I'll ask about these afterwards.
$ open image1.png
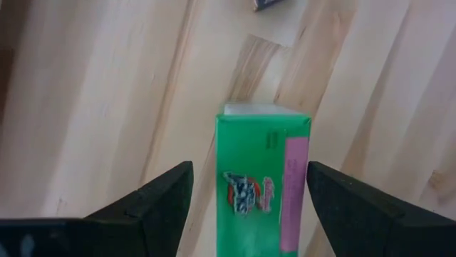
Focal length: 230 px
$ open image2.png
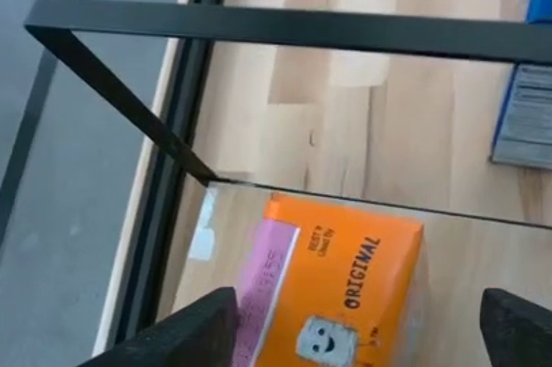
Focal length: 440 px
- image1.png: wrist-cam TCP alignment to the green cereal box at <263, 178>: 0.5 cm to the right and 0.1 cm down
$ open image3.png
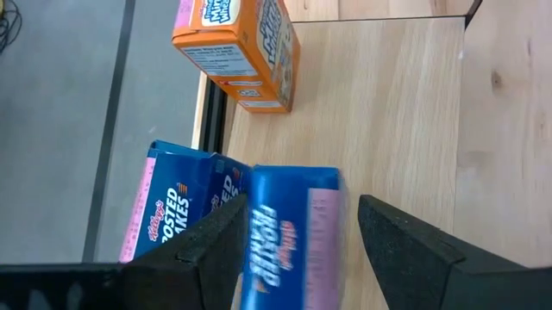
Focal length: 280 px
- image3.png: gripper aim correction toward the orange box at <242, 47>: 3.0 cm to the left and 6.0 cm up
